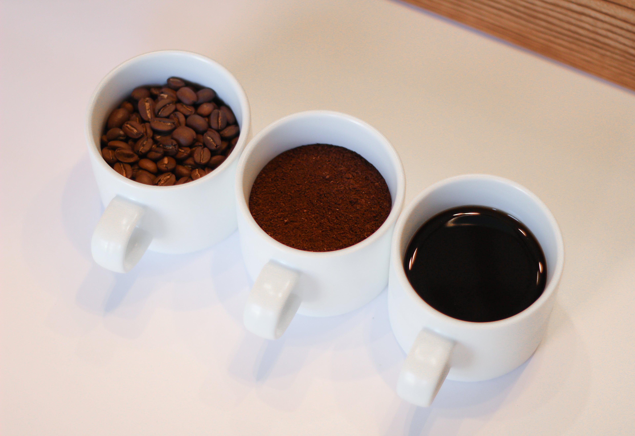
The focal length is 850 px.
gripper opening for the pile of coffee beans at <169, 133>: 7.0 centimeters
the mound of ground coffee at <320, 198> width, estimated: 6.9 centimeters
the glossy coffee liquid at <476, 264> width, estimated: 6.7 centimeters
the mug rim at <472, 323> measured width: 7.6 centimeters
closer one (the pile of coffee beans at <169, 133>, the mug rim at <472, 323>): the mug rim
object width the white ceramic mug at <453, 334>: 7.3 centimeters
